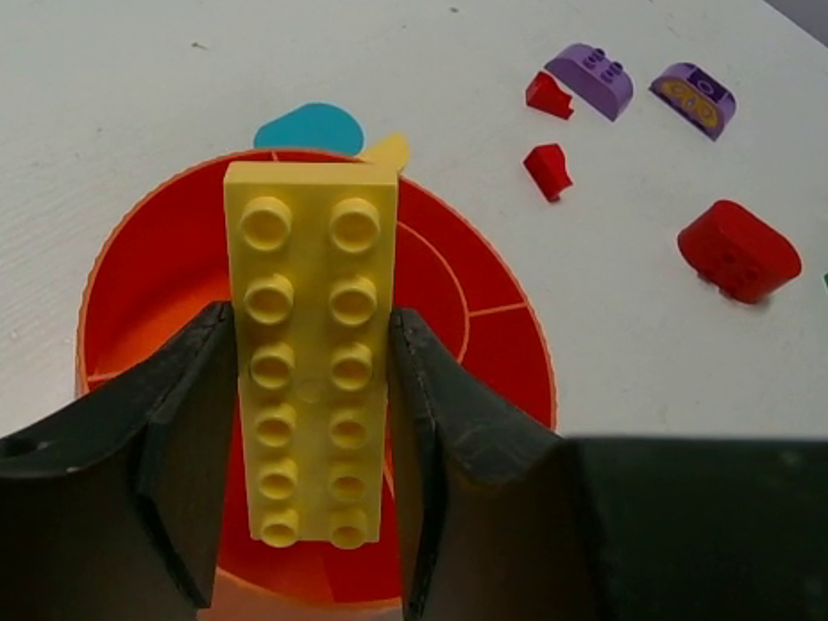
Input: Imagine showing someone this image flipped left-to-right; which object would they see farther right, the yellow brick at 310,226 or the red rounded block at 728,244?
Output: the yellow brick
Input: Measuring each object's horizontal distance from the right edge of the image, which is farther, the red rounded block at 728,244 or the yellow brick at 310,226?
Output: the yellow brick
Input: Is the sign of range_to(the red rounded block at 728,244) minus range_to(the yellow brick at 310,226) negative or positive?
Output: positive
Input: If this photo were flipped top to bottom, which half would the part of the round orange dish at 163,262 appear in, left or right?
Output: left
